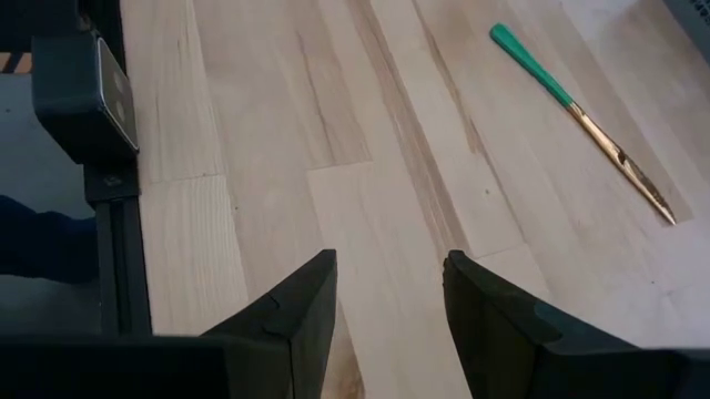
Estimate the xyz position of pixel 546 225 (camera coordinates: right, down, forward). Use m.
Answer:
(0.137, 0.017, 0.256)

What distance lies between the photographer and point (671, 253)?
27.6 centimetres

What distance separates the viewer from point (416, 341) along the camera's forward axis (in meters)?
0.199

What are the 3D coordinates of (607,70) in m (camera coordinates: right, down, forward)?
(0.252, -0.132, 0.354)

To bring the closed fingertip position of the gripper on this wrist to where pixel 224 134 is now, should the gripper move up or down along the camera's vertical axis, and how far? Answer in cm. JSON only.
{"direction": "up", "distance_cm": 5.9}

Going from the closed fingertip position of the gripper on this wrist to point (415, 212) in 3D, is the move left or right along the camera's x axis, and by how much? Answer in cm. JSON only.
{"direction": "right", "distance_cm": 2.8}

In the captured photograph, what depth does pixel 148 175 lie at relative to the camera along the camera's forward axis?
195 mm

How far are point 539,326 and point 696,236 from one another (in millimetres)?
336

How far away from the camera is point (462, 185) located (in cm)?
25.0

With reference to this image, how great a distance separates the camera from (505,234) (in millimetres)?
243

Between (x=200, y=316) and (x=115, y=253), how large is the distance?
0.177 ft

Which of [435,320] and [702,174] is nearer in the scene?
[435,320]

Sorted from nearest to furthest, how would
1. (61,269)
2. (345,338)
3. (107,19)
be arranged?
(345,338)
(107,19)
(61,269)

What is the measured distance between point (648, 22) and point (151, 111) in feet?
1.744

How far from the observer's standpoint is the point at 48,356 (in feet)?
0.111

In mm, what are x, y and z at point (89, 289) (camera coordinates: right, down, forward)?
(-623, 206, 828)

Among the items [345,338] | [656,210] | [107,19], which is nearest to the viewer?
[345,338]

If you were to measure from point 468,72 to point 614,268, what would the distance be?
0.187 meters

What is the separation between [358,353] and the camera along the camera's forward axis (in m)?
0.189

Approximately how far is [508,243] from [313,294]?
7.96 inches

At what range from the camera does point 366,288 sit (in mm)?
203

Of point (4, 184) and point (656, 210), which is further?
point (4, 184)

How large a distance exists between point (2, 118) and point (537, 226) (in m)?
1.268

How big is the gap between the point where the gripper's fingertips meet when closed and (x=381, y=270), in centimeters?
10.3

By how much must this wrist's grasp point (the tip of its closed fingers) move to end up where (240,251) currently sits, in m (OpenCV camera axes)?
(-0.073, 0.008, 0.084)

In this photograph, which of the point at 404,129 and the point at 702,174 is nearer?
the point at 404,129

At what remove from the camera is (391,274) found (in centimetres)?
21.1
